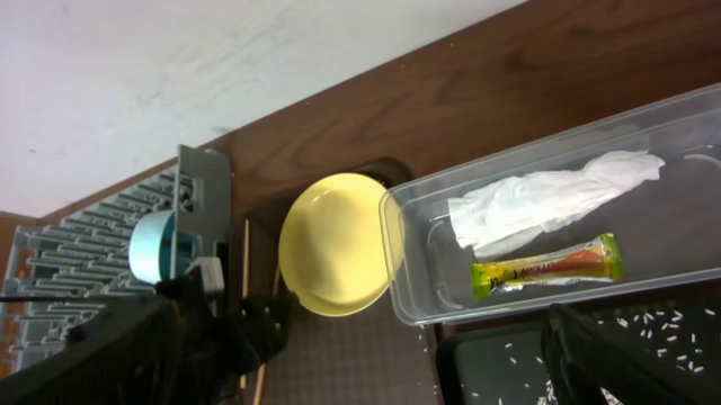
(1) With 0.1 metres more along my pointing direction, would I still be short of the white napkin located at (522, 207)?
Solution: yes
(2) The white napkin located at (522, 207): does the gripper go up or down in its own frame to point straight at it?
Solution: down
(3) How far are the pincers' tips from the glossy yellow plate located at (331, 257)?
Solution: around 0.402 metres
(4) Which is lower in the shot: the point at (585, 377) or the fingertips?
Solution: the point at (585, 377)
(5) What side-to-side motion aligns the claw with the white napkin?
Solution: right 0.165 metres
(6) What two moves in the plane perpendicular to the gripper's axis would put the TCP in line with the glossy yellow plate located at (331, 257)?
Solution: left 0.037 metres, down 0.202 metres
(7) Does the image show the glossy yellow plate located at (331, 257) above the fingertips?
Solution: yes
